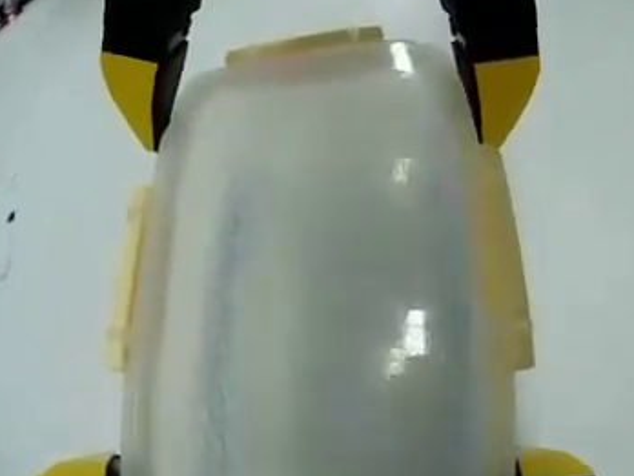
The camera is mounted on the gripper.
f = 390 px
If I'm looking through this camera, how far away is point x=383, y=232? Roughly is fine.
The depth is 14 centimetres.
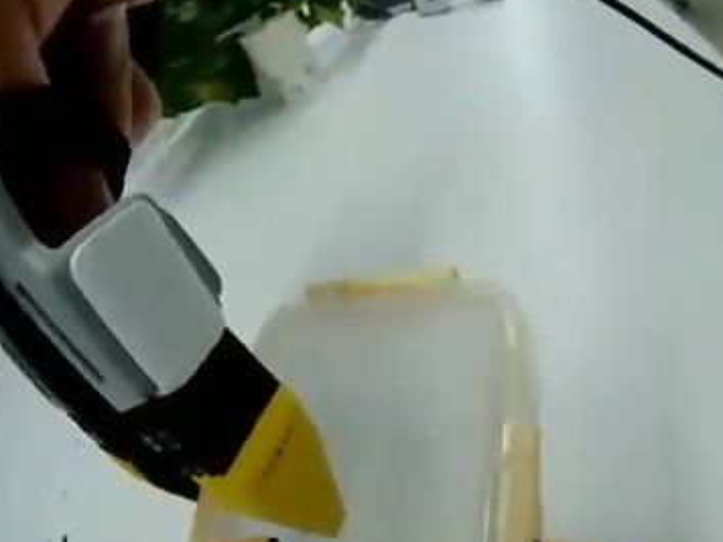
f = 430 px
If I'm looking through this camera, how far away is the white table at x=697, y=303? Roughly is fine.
The depth is 17 centimetres.
